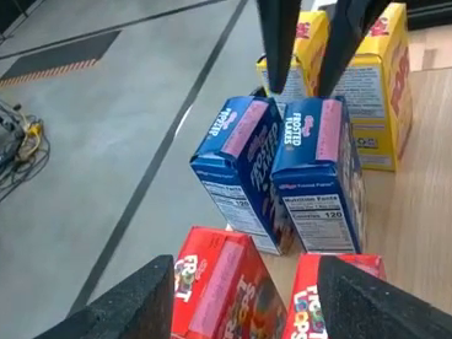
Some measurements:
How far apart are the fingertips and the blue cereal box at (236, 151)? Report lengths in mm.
Roughly 173 mm.
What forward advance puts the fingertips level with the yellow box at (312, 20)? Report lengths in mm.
About 271 mm along the axis.
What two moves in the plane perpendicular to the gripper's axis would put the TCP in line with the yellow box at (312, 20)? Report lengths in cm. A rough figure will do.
To line the gripper up with the yellow box at (312, 20) in its own frame, it should move 7 cm right and 9 cm up.
